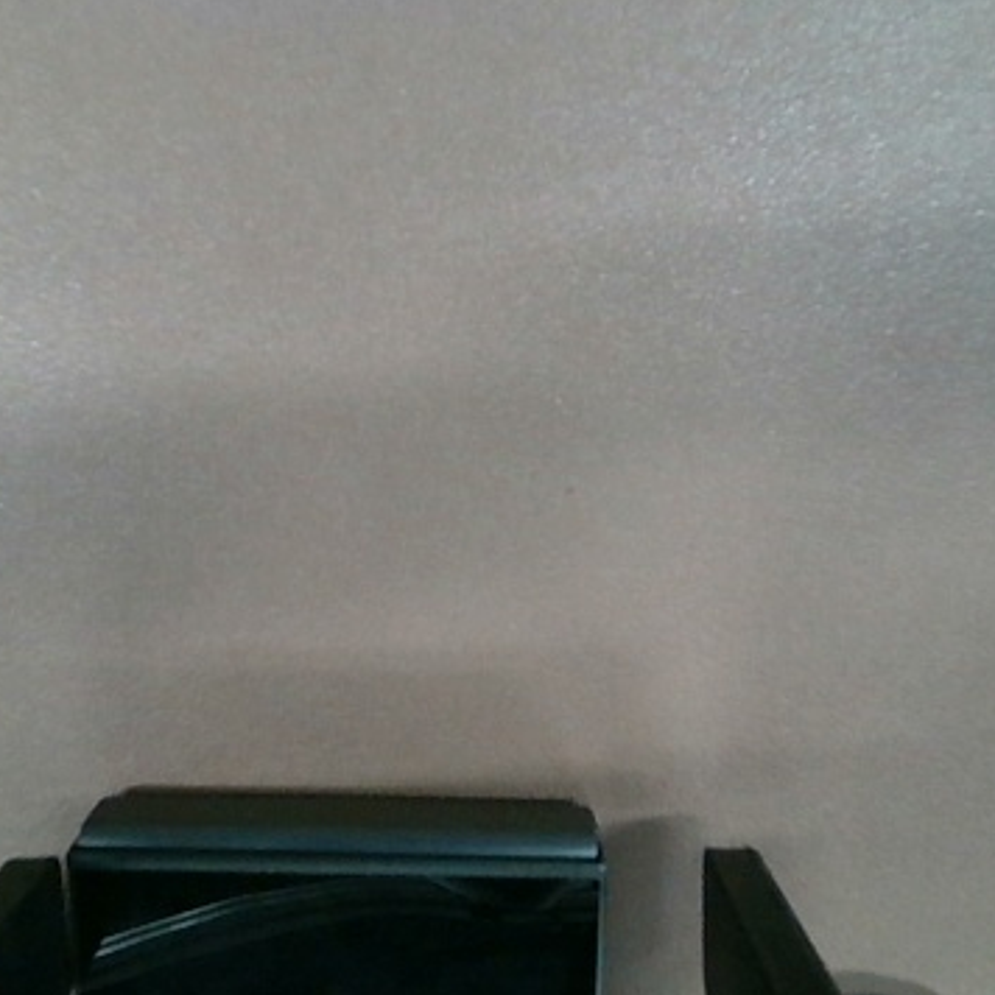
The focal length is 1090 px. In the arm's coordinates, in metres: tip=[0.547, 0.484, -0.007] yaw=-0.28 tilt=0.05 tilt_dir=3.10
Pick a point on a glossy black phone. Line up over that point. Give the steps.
Glossy black phone: at (339, 979)
Spot straight below the gripper: (385, 873)
Offset right in the image ≈ -0.004 m
Offset up in the image ≈ -0.003 m
Image right, in the arm's axes = (cos(yaw), sin(yaw)) = (cos(-0.28), sin(-0.28)) = (0.961, -0.276)
Image up, in the arm's axes = (-sin(yaw), cos(yaw)) = (0.276, 0.961)
Move = offset right · image right + offset up · image up = -0.004 · (0.961, -0.276) + (-0.003) · (0.276, 0.961) = (-0.005, -0.002) m
Goal = tip + move = (0.547, 0.484) + (-0.005, -0.002) = (0.542, 0.482) m
Distance to move = √((-0.005)² + (-0.002)²) = 0.005 m
Lined up before the move (within 0.02 m)? 0.005 < 0.02, so yes
